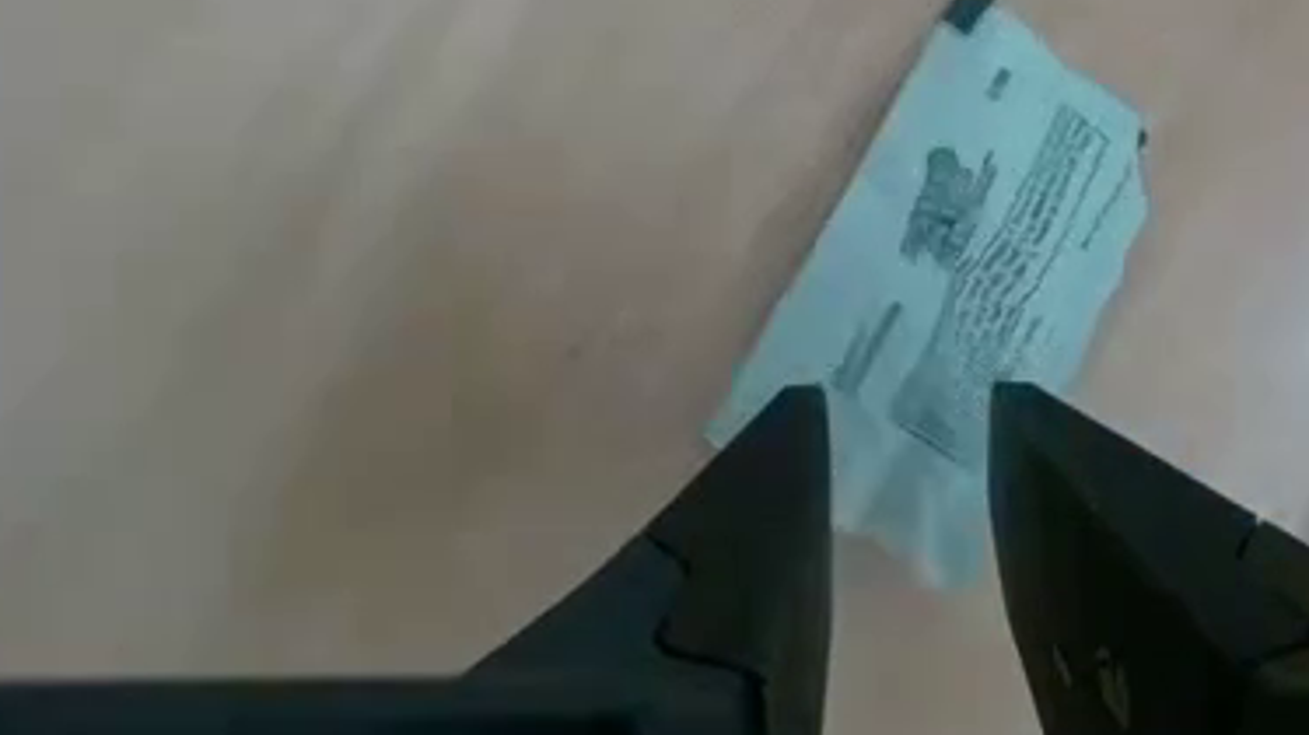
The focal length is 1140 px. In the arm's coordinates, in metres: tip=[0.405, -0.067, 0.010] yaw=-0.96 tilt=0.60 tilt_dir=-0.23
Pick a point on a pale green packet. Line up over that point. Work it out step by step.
Pale green packet: at (971, 281)
Where the gripper would land: (852, 409)
Error right in the picture ≈ 0.015 m
Error up in the picture ≈ 0.013 m
Picture right, in the arm's axes = (cos(yaw), sin(yaw)) = (cos(-0.96), sin(-0.96)) = (0.574, -0.819)
Picture up, in the arm's axes = (-sin(yaw), cos(yaw)) = (0.819, 0.574)
Move = error right * picture right + error up * picture up = 0.015 * (0.574, -0.819) + 0.013 * (0.819, 0.574) = (0.019, -0.005) m
Goal = tip + move = (0.405, -0.067) + (0.019, -0.005) = (0.424, -0.072) m
Distance to move = sqrt(0.019^2 + (-0.005)^2) = 0.01965 m
Already lined up (within 0.02 m)? 0.01965 < 0.02, so yes
